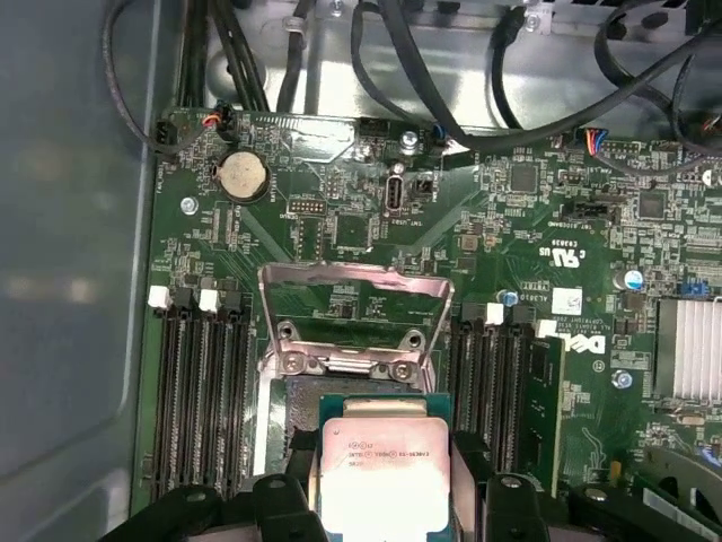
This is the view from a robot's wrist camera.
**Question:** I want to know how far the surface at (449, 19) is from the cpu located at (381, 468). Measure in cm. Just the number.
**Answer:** 20.3

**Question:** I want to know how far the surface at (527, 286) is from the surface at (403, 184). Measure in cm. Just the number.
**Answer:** 7.2

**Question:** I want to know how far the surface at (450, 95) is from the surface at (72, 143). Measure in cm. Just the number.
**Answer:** 16.0

